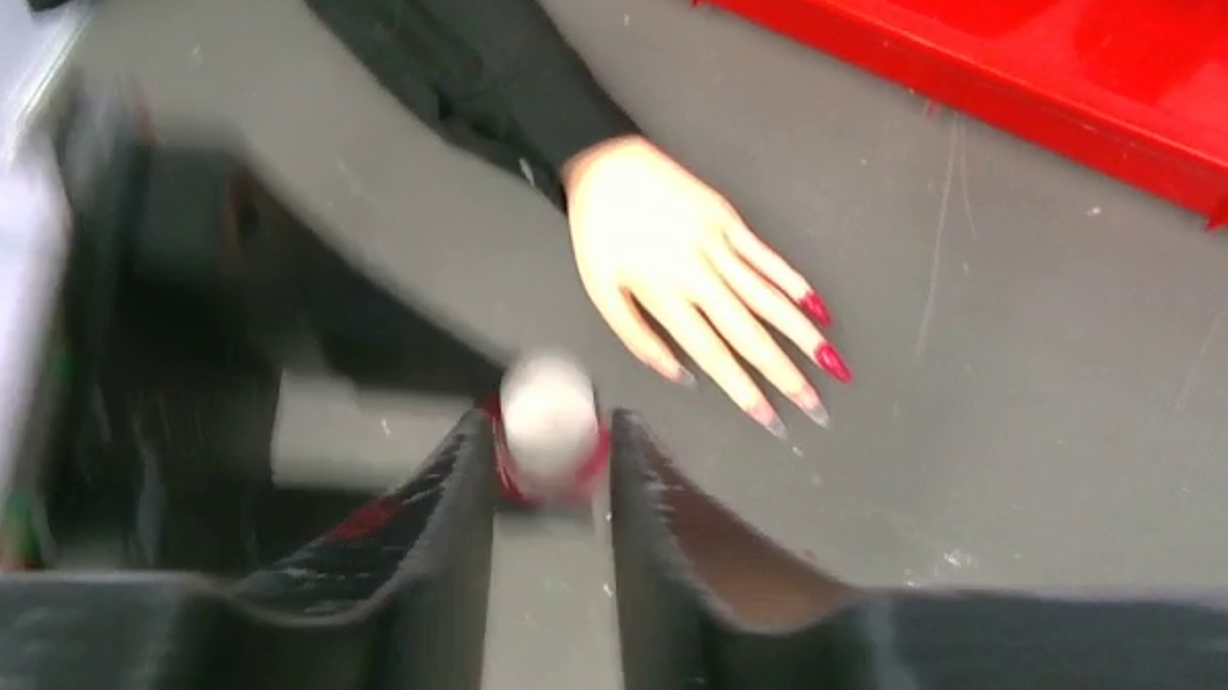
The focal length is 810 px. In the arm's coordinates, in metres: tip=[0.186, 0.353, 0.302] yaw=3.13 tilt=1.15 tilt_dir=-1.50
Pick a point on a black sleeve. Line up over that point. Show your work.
Black sleeve: pixel (413, 3)
Going straight down, the gripper lands at: (665, 500)
Error right in the image ≈ -0.134 m
Error up in the image ≈ 0.281 m
Image right, in the arm's axes = (cos(yaw), sin(yaw)) = (cos(3.13), sin(3.13)) = (-1.000, 0.012)
Image up, in the arm's axes = (-sin(yaw), cos(yaw)) = (-0.012, -1.000)
Move = error right · image right + error up · image up = -0.134 · (-1.000, 0.012) + 0.281 · (-0.012, -1.000) = (0.131, -0.283) m
New position = tip + move = (0.186, 0.353) + (0.131, -0.283) = (0.317, 0.070) m
Length of the move = √(0.131² + (-0.283)²) = 0.312 m
Lined up before the move (within 0.02 m)? 0.312 ≥ 0.02, so no
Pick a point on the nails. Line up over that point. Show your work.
Nails: pixel (814, 311)
Going straight down, the gripper lands at: (665, 500)
Error right in the image ≈ 0.080 m
Error up in the image ≈ 0.092 m
Image right, in the arm's axes = (cos(yaw), sin(yaw)) = (cos(3.13), sin(3.13)) = (-1.000, 0.012)
Image up, in the arm's axes = (-sin(yaw), cos(yaw)) = (-0.012, -1.000)
Move = error right · image right + error up · image up = 0.080 · (-1.000, 0.012) + 0.092 · (-0.012, -1.000) = (-0.081, -0.091) m
New position = tip + move = (0.186, 0.353) + (-0.081, -0.091) = (0.105, 0.262) m
Length of the move = √((-0.081)² + (-0.091)²) = 0.122 m
Lined up before the move (within 0.02 m)? 0.122 ≥ 0.02, so no
